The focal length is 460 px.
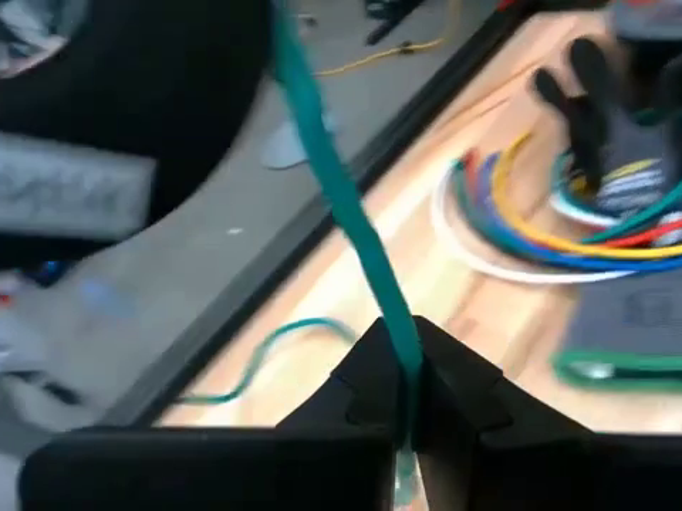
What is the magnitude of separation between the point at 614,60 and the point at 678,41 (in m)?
0.036

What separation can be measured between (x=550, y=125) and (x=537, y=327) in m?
0.167

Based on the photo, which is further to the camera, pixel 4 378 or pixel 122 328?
pixel 122 328

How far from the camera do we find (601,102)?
0.877 feet

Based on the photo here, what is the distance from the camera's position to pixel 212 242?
198.1 cm

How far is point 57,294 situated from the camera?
2331mm

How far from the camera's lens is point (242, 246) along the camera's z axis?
1858 mm

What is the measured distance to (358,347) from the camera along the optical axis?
0.086 metres

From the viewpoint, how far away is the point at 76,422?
5.382 feet

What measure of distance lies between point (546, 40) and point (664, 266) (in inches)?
10.56

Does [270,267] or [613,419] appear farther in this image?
[270,267]

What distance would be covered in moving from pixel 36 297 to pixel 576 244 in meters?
2.779

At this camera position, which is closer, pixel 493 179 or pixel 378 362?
pixel 378 362

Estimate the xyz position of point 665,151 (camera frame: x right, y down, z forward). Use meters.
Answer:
(0.176, -0.057, 0.245)

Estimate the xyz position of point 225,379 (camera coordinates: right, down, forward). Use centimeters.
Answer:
(-8.3, 9.0, 33.2)

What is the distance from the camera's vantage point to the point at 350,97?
82.82 inches

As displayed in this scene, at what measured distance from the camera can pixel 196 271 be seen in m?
1.888

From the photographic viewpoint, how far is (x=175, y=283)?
191.4 cm

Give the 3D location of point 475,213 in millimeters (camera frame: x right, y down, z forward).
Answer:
(92, -29, 315)

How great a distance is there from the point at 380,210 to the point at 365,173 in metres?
0.046

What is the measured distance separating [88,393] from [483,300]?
6.020 feet

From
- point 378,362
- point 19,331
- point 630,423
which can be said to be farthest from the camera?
point 19,331

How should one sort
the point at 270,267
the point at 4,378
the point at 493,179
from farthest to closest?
the point at 4,378, the point at 270,267, the point at 493,179
